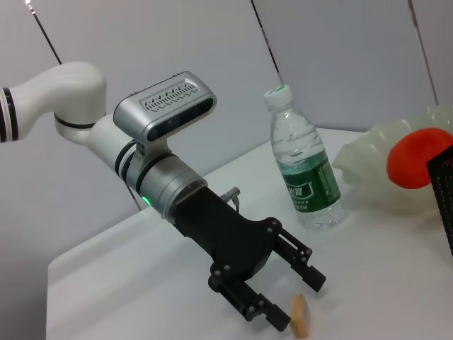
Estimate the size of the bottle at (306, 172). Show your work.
Real size ~ 18.2 cm
Opposite edges: (275, 88), (327, 226)
Size in pixels = sqrt((327 - 275)**2 + (226 - 88)**2) = 147 px
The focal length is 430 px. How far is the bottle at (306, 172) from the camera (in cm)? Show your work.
Depth = focal length * real size / size in pixels = 430 * 18.2 / 147 = 53.2 cm
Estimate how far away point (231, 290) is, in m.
0.365
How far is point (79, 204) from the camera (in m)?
0.856
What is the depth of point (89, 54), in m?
0.803
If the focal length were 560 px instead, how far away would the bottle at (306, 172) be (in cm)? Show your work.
Depth = focal length * real size / size in pixels = 560 * 18.2 / 147 = 69.3 cm
